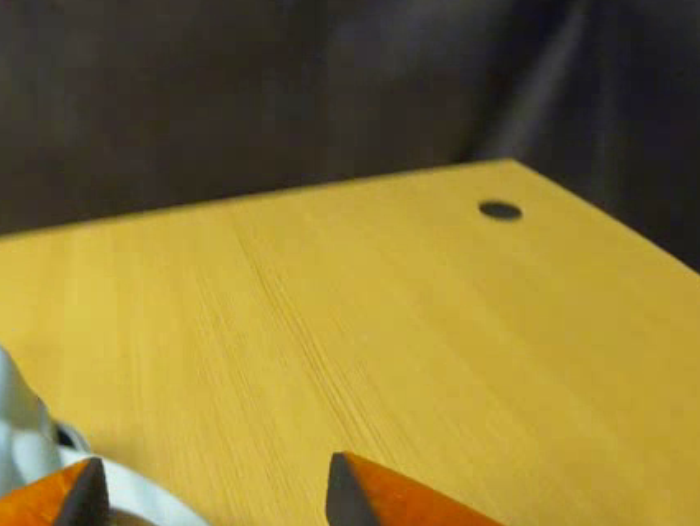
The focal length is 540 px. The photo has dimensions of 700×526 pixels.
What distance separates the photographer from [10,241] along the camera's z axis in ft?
1.668

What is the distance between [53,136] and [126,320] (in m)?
0.267

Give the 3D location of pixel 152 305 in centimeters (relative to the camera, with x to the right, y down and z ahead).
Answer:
(-17.1, 4.4, 43.5)

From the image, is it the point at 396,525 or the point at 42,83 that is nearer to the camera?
the point at 396,525

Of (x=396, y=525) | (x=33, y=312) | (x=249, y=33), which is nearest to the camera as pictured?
(x=396, y=525)

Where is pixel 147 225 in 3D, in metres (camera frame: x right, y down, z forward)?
(-0.225, -0.048, 0.556)

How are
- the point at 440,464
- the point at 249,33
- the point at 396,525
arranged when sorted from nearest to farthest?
the point at 396,525
the point at 440,464
the point at 249,33

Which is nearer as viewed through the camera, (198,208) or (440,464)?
(440,464)

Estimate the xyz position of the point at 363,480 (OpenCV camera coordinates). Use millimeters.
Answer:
(6, 63, 125)

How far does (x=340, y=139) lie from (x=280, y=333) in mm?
342

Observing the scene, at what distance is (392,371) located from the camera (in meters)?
0.389

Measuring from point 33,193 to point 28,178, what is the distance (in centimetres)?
2.2

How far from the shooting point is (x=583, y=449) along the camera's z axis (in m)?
0.327

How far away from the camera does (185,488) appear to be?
0.284 metres

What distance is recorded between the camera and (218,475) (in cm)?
29.6

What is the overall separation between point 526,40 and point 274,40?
1.305 feet

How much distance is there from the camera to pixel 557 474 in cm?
31.0

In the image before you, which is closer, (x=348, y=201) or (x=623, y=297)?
(x=623, y=297)

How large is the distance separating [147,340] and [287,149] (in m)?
0.341

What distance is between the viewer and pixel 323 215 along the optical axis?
59.3 centimetres

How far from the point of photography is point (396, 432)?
1.114 feet

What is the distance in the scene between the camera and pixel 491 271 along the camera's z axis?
0.511 meters

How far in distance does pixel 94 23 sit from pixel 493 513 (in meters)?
0.594
